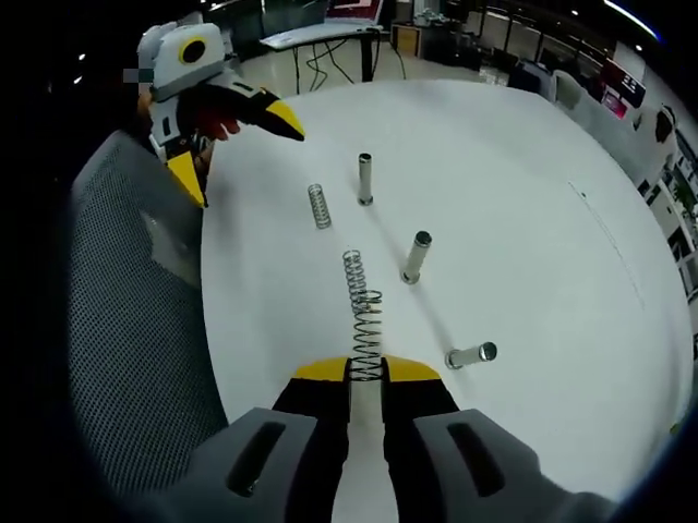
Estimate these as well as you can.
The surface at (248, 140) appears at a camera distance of 33.5 centimeters.
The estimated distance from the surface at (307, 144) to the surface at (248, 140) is 12.6 centimeters.
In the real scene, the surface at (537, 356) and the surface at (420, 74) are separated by 317.6 centimeters, point to point.
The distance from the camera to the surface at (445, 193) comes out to 24.7 centimeters.
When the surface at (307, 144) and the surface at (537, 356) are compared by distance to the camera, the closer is the surface at (537, 356).
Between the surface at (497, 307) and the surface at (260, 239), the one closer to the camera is the surface at (497, 307).
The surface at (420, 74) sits 213.6 centimeters from the camera.
